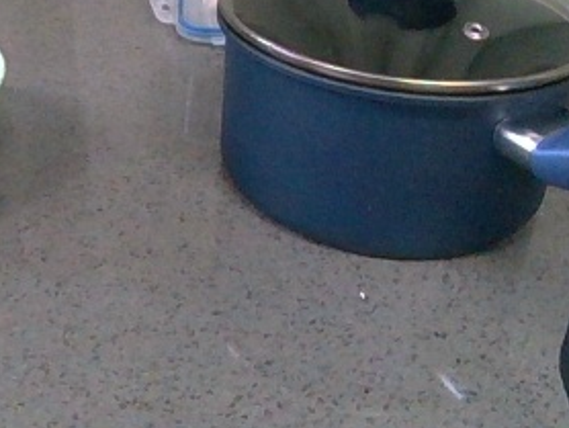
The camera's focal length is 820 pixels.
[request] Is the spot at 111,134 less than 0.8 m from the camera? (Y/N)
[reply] Y
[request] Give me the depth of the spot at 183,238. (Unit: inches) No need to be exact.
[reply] Depth: 14 in.
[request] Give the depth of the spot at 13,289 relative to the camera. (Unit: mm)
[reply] The depth is 326 mm.
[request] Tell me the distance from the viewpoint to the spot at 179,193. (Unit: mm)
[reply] Approximately 395 mm.
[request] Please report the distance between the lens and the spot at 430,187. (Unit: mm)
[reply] It's 333 mm away.
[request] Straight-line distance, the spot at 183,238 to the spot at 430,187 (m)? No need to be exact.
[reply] Roughly 0.11 m in a straight line.
